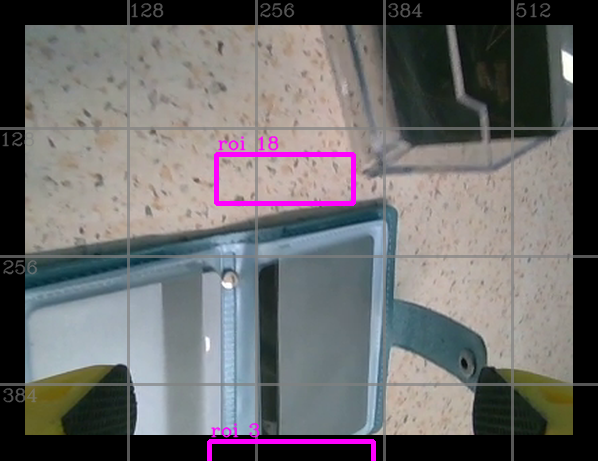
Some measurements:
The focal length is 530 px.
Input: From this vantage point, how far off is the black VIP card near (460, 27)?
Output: Looks like 16.4 cm.
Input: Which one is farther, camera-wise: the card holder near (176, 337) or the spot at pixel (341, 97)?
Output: The spot at pixel (341, 97) is farther.
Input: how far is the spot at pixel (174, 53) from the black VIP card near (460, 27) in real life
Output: Straight line: 9.0 cm.
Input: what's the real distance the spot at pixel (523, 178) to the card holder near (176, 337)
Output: ~20.9 cm
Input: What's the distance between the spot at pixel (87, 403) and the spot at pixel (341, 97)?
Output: Approximately 14.1 cm.
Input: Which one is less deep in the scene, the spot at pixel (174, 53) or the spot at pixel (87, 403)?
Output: The spot at pixel (87, 403) is nearer.
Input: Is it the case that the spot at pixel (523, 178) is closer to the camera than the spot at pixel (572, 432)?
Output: no
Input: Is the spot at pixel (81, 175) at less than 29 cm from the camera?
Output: yes
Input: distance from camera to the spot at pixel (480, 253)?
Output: Roughly 27.0 cm from the viewpoint.
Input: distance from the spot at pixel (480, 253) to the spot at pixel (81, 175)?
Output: Around 20.2 cm.
